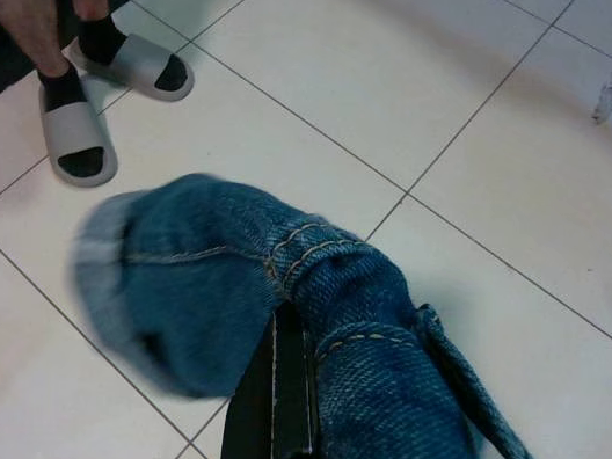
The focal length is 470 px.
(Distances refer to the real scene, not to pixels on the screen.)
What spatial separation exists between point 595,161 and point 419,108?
0.348m

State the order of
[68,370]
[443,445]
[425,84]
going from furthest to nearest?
[425,84], [68,370], [443,445]

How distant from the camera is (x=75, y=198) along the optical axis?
83.0 cm

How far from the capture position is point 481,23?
1.059 meters

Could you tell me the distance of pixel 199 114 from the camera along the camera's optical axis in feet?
3.012

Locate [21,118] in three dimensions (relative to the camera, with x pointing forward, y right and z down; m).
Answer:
(0.889, -0.540, -0.210)

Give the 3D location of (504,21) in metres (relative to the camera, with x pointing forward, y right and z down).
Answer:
(1.066, 0.429, -0.450)

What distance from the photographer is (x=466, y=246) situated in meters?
0.850

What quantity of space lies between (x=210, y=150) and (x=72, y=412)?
1.631 ft

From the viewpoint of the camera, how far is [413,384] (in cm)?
7.4

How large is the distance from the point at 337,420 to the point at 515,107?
3.374ft

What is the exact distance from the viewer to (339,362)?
7.9 centimetres

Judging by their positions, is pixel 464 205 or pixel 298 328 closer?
pixel 298 328

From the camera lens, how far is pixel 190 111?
91.9 centimetres

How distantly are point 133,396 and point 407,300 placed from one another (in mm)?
706

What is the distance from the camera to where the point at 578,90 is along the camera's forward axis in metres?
1.001

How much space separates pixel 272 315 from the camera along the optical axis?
0.090 m

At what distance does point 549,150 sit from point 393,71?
34.0cm

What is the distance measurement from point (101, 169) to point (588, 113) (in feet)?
3.096

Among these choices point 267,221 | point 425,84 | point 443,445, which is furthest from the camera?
point 425,84

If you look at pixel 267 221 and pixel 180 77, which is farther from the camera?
pixel 180 77

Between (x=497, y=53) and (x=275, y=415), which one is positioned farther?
(x=497, y=53)

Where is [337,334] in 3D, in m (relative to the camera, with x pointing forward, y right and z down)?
(0.084, 0.006, 0.019)
